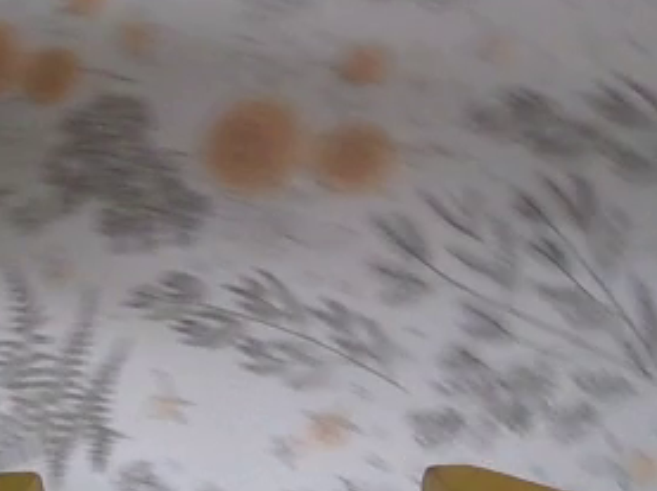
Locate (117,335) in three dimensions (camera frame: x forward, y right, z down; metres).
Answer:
(0.355, -0.082, 0.035)

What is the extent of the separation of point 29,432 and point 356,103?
0.179m

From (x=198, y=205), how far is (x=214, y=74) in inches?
2.21

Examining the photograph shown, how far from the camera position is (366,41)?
1.181ft

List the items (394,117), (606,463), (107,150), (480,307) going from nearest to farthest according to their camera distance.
1. (606,463)
2. (480,307)
3. (394,117)
4. (107,150)

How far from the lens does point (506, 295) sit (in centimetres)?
32.1

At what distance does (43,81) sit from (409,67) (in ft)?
0.536

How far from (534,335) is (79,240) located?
180mm

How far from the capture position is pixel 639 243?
31.4 centimetres

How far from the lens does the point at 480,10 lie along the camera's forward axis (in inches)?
13.78

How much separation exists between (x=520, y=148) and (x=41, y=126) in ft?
0.661

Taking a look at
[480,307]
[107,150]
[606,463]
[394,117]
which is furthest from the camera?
[107,150]

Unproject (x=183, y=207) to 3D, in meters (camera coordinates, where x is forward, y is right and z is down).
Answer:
(0.362, -0.057, -0.015)

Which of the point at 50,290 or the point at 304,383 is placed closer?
the point at 304,383

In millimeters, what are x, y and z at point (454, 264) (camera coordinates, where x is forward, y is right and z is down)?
(328, 42, 6)

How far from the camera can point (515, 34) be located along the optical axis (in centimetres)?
34.4

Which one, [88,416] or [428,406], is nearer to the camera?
[428,406]

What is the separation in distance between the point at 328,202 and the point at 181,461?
0.352 ft

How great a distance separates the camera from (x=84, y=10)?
0.403m

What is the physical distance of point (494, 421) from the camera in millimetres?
311

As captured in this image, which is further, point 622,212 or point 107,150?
point 107,150

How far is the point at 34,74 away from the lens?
0.401 m

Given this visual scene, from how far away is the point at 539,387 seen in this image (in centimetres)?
31.0
